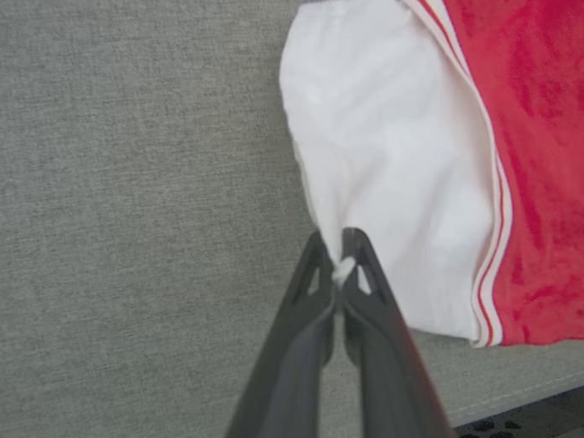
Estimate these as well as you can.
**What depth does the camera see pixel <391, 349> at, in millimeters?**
Pixel <391, 349> sits about 69mm away.

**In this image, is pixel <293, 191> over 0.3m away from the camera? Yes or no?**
no

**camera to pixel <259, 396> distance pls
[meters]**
Roughly 0.064m from the viewpoint.

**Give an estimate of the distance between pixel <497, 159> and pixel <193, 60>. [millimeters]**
The distance is about 138mm.

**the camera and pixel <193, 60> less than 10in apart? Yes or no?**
yes

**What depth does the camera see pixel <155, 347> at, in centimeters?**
It's about 16.6cm away.

